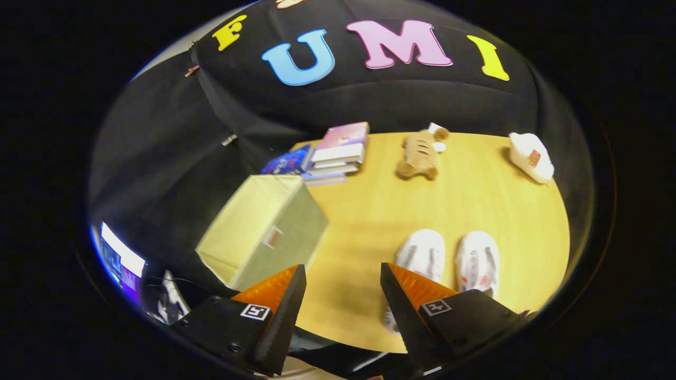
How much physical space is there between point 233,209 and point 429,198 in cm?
50.9

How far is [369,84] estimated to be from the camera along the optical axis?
1.803 feet

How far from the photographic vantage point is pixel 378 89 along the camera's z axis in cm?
55.9

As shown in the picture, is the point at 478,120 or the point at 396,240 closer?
the point at 396,240

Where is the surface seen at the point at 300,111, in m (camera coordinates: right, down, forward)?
(-0.209, -0.484, 0.738)

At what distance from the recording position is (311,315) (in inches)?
11.45

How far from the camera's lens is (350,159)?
0.492m

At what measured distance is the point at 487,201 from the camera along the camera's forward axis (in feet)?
1.061

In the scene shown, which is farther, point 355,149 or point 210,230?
point 355,149

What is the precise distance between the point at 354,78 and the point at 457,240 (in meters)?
0.725

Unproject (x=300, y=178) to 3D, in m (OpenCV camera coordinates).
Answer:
(-0.085, -0.043, 0.342)

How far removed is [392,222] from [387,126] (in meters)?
0.527

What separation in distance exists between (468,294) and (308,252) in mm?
365

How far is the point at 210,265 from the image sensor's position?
0.799ft

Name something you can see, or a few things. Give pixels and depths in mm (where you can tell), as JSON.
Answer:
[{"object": "storage box", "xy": [264, 232], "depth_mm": 260}, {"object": "lit screen", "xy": [121, 264]}, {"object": "brown plush toy", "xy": [420, 155], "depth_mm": 443}, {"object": "table", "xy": [369, 221], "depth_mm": 423}]

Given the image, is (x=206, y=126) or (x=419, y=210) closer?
(x=419, y=210)

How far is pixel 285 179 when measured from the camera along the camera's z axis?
372 millimetres

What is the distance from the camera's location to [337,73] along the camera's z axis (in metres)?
0.537
